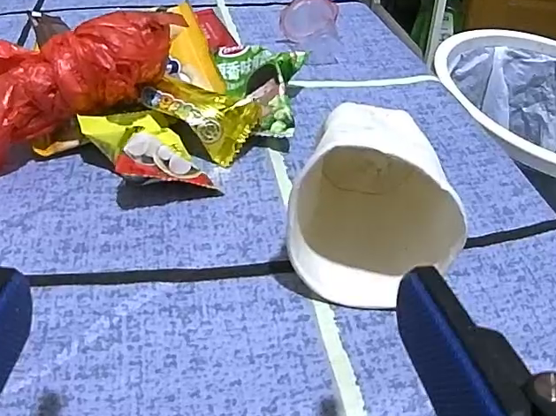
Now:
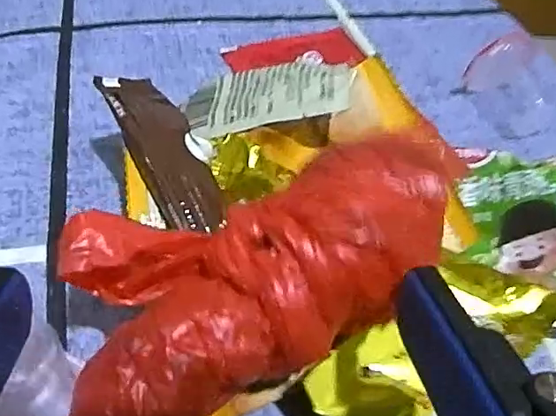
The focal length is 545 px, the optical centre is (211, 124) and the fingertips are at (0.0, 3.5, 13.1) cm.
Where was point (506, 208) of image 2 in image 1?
[251, 74]
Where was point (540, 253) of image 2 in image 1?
[263, 94]
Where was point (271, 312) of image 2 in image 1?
[55, 72]
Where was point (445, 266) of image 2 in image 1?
[190, 91]
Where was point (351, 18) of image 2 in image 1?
[226, 5]
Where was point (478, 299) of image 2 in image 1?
[197, 103]
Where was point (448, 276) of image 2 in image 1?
[184, 93]
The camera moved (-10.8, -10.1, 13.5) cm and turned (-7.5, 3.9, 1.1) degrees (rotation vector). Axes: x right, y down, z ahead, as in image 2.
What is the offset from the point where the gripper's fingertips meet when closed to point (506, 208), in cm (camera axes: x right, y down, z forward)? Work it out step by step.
In image 1: (251, 74)
Lens distortion: too large to triangulate
Estimated depth: about 17.6 cm
Right of the camera: about 10.8 cm
Down from the camera: about 3.1 cm
Offset = (right, down, depth) - fingertips = (10.8, 3.1, 17.6) - (0.0, 3.5, 13.1) = (10.8, -0.4, 4.5) cm
Is that point where the fingertips would close? no
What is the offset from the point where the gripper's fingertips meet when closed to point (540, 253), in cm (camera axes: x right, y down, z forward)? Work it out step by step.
In image 1: (263, 94)
Lens distortion: too large to triangulate
Estimated depth: about 16.2 cm
Right of the camera: about 11.6 cm
Down from the camera: about 4.5 cm
Offset = (right, down, depth) - fingertips = (11.6, 4.5, 16.2) - (0.0, 3.5, 13.1) = (11.6, 1.0, 3.1) cm
Is that point where the fingertips would close? no
